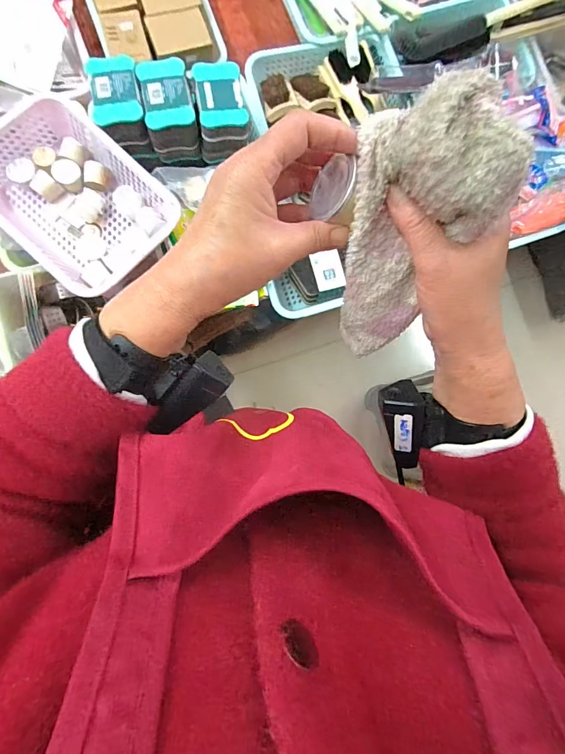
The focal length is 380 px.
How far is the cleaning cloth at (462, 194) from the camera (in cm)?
25.3
